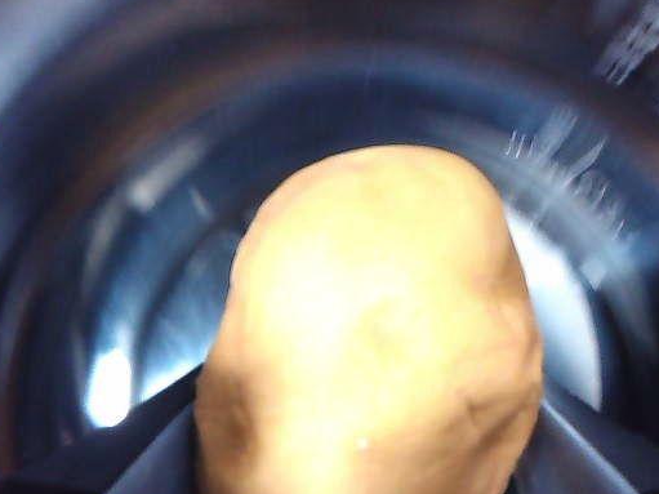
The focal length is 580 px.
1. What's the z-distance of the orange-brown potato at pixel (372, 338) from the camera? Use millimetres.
It's about 89 millimetres away.
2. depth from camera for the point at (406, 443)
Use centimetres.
Around 8.5 centimetres.
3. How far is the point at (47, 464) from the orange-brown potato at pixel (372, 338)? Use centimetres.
Roughly 5.1 centimetres in a straight line.
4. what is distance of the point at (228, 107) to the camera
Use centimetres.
Depth: 16.5 centimetres.
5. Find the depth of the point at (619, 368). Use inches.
6.1 inches or so.
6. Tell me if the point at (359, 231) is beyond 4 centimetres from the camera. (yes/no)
Yes
